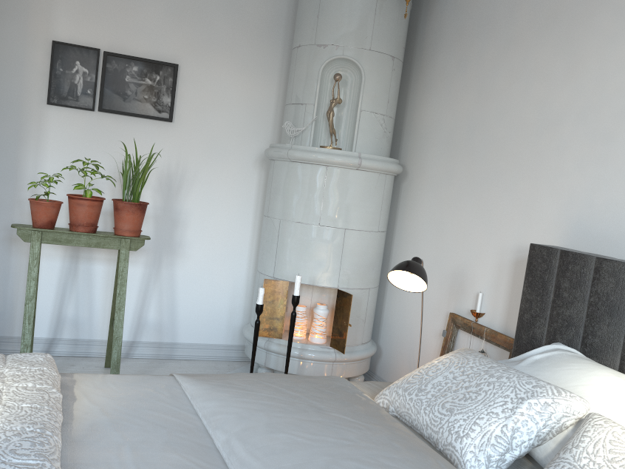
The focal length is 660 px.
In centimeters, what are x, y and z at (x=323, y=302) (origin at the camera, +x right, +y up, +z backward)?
(6, -38, -368)

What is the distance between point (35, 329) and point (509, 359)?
2684mm

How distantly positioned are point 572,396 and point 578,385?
0.26 metres

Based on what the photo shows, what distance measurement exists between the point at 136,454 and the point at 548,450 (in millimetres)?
970

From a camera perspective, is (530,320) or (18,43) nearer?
(530,320)

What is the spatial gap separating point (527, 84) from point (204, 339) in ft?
7.77

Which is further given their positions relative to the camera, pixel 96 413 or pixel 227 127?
pixel 227 127

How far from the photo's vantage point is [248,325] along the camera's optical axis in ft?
12.4

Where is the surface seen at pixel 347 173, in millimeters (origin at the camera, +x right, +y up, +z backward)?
(180, 314, -3393)

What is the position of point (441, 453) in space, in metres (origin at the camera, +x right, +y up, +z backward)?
(0.33, -0.56, -1.67)

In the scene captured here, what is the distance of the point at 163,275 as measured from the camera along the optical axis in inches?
154

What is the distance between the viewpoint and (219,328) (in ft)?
13.3

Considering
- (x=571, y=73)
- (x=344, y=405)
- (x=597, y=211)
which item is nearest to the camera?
(x=344, y=405)

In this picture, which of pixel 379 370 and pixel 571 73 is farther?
pixel 379 370

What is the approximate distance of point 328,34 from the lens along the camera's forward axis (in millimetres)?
3410

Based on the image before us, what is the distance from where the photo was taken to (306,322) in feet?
11.6

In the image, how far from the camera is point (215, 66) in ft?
12.7

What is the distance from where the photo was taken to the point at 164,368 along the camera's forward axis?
12.3ft

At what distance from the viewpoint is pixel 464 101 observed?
3.30m

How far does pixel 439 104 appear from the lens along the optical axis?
11.5 feet

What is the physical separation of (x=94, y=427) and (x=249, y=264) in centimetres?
262

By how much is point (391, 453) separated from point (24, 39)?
3096 millimetres

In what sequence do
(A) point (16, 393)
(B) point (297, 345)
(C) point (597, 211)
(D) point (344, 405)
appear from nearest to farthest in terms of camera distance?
(A) point (16, 393) → (D) point (344, 405) → (C) point (597, 211) → (B) point (297, 345)
